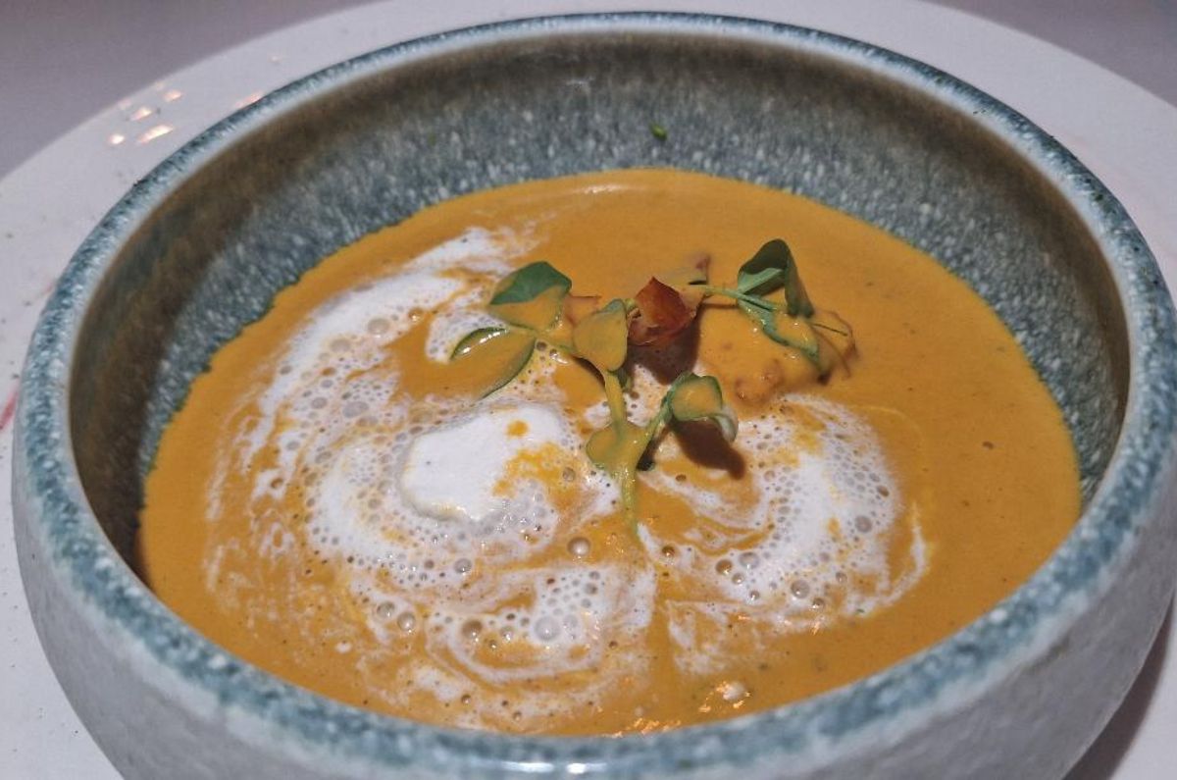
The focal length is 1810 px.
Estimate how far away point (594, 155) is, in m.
0.273
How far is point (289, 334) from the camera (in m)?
0.249
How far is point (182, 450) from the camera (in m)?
0.233
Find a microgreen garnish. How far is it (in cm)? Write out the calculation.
Location: (648, 327)
Edges: (451, 358), (846, 327)
Apparent size = sqrt((846 - 451)**2 + (358 - 327)**2) = 396 px
Physical size ~ 5.1 cm
Depth = focal length * physical size / apparent size = 1810 * 5.1 / 396 = 23.3 cm
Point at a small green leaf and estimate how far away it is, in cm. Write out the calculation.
Location: (496, 353)
Edges: (453, 351), (531, 355)
Apparent size = sqrt((531 - 453)**2 + (355 - 351)**2) = 78 px
Physical size ~ 1.0 cm
Depth = focal length * physical size / apparent size = 1810 * 1.0 / 78 = 23.2 cm
